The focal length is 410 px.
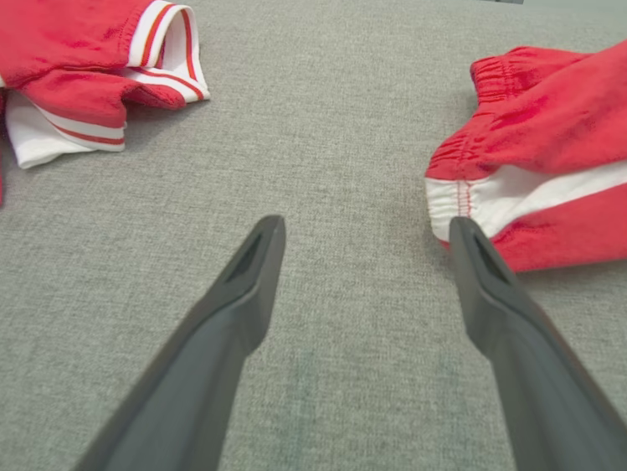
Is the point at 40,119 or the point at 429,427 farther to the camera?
the point at 40,119

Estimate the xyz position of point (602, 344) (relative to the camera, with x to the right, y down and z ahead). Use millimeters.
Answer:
(105, 40, 140)

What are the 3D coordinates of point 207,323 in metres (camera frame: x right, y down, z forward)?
(-0.019, 0.016, 0.076)

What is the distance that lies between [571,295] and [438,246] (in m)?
0.054

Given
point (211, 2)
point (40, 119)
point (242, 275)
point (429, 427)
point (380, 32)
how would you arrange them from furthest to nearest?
point (211, 2), point (380, 32), point (40, 119), point (429, 427), point (242, 275)

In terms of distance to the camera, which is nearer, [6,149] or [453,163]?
[453,163]

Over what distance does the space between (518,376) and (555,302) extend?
10.3 centimetres

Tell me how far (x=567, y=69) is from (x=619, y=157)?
0.042 m

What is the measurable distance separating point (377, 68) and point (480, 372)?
0.628 feet

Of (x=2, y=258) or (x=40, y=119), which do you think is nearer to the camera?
(x=2, y=258)

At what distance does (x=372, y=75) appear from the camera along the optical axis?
244 millimetres

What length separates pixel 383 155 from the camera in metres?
0.200

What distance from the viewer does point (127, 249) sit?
175mm

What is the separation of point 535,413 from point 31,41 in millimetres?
253

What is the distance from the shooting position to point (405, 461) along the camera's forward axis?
128 mm

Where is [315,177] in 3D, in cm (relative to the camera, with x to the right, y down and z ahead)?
(0.1, -2.8, 19.3)

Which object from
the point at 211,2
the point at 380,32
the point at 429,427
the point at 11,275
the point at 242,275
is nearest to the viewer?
the point at 242,275

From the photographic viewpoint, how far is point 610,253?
0.133m

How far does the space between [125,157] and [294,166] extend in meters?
0.083

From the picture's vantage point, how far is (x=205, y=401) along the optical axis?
0.068 m

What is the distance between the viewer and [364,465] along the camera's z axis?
0.421 feet

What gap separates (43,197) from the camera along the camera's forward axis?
19.5 centimetres

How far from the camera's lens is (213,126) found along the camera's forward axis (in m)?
0.219
